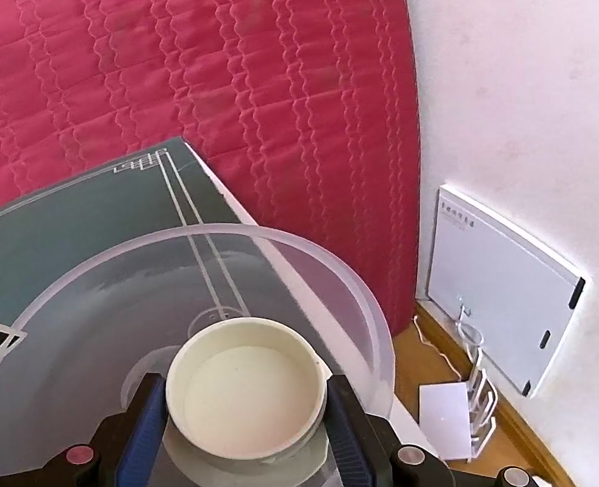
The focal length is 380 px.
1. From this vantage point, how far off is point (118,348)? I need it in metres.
roughly 0.209 m
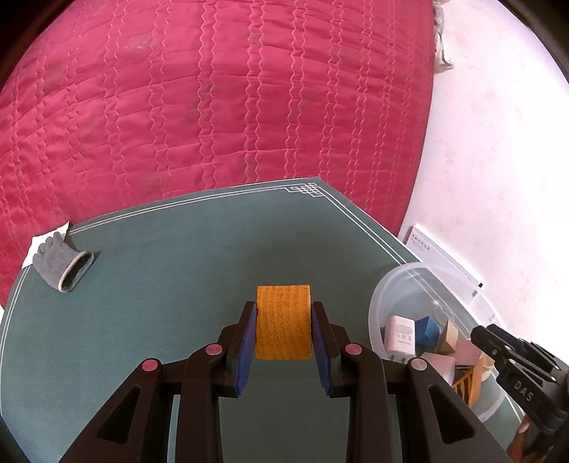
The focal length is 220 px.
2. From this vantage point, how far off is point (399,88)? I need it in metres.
roughly 0.472 m
